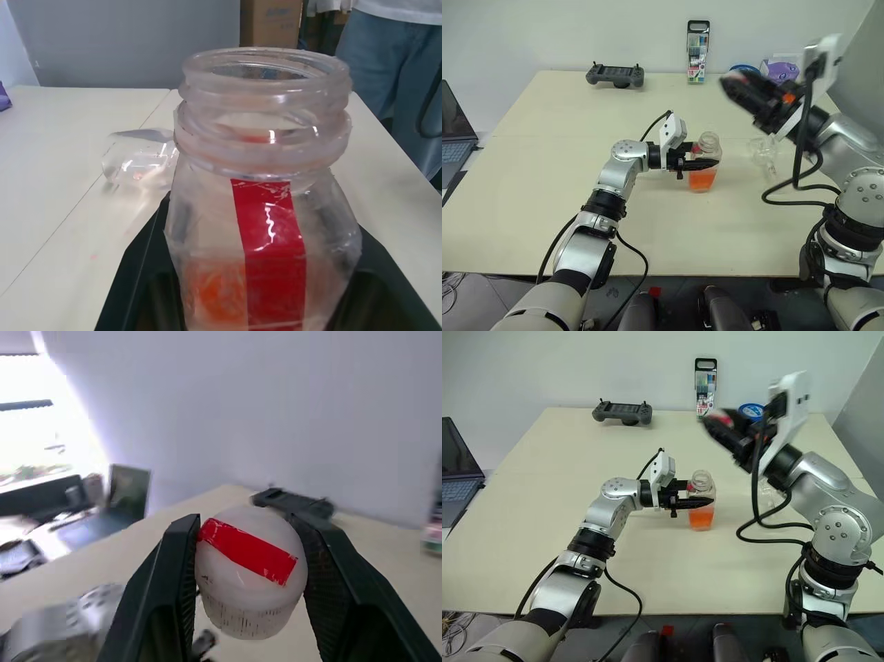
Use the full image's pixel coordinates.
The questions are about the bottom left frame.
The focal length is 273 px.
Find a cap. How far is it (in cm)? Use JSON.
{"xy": [248, 569], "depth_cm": 7.4}
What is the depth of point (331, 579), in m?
0.067
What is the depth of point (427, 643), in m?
0.054
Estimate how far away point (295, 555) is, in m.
0.078
